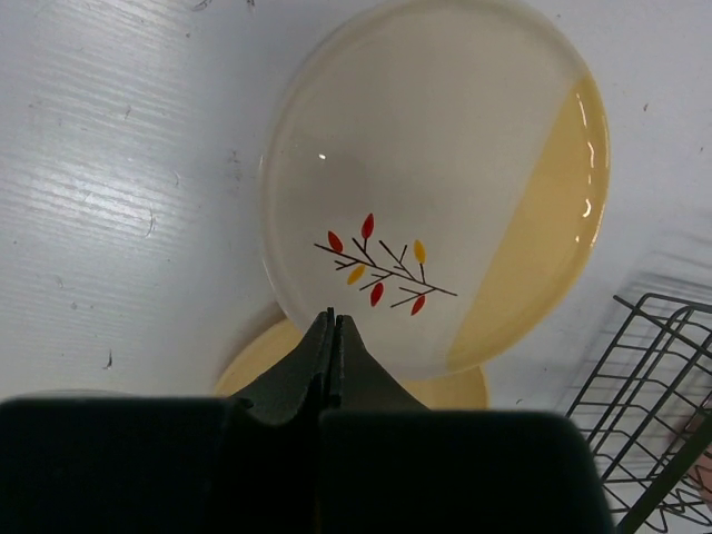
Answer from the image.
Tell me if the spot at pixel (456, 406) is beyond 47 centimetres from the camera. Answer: no
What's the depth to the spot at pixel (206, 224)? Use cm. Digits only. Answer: 23.0
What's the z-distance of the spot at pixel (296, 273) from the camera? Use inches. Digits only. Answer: 9.5
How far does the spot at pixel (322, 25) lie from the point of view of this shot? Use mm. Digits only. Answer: 201
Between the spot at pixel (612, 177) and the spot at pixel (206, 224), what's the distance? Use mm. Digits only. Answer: 261
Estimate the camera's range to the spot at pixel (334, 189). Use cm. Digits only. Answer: 23.7
